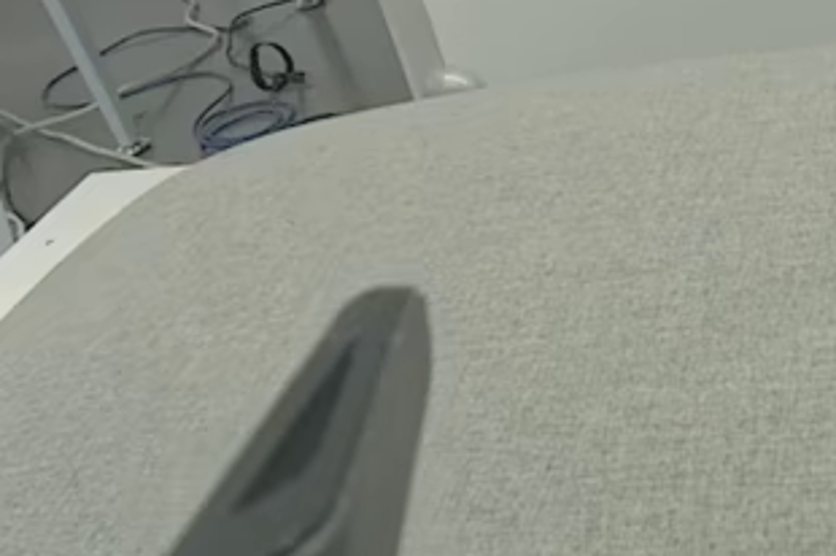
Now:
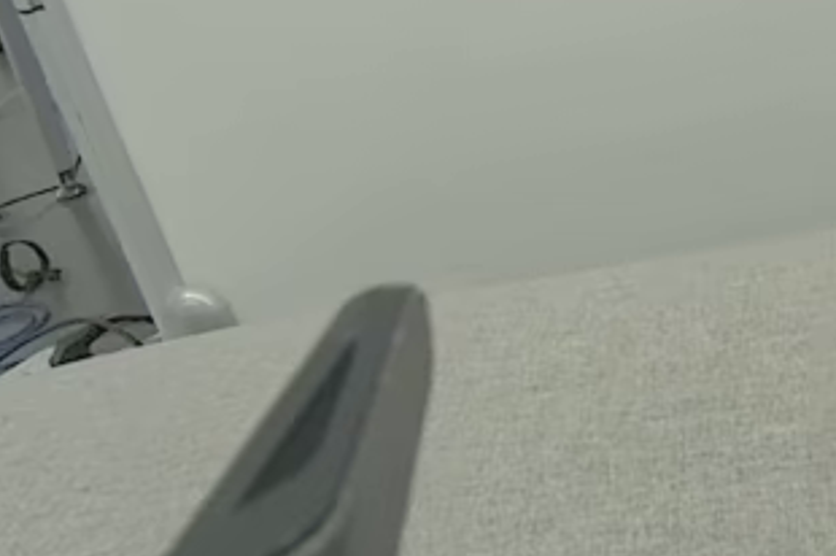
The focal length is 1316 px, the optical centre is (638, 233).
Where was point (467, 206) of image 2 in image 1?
[722, 0]
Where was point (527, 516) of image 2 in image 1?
[827, 239]
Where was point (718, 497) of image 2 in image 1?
out of view
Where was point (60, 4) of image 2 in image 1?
out of view
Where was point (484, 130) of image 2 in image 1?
out of view
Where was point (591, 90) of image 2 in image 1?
out of view
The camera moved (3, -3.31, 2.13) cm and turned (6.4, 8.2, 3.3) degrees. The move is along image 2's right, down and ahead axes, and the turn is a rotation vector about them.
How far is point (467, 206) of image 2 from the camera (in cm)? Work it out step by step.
Match in image 1: (722, 0)
Lens distortion: small
With the camera's turn undone = (722, 0) rotated by (-6.4, -8.2, -3.3) degrees = (524, 150)
Parallax in x = 524 − 467 = 57 px
Pixels from centre = 524 − 638 = -114 px
Depth = (focal length × move right − pixels from centre × move ahead) / parallax = (1316 × 3 − (-114) × 2.13) / 57 = (3948 − (-242.82)) / 57 = 4190.82 / 57 = 73.5 cm
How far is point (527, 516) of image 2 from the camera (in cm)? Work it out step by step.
Match in image 1: (827, 239)
Lens distortion: small
With the camera's turn undone = (827, 239) rotated by (-6.4, -8.2, -3.3) degrees = (642, 381)
Parallax in y = 381 − 516 = -135 px
Pixels from centre = 381 − 233 = 148 px
Depth = (focal length × move down − pixels from centre × move ahead) / parallax = (1316 × (-3.31) − 148 × 2.13) / (-135) = (-4355.96 − 315.24) / (-135) = -4671.2 / (-135) = 34.6 cm
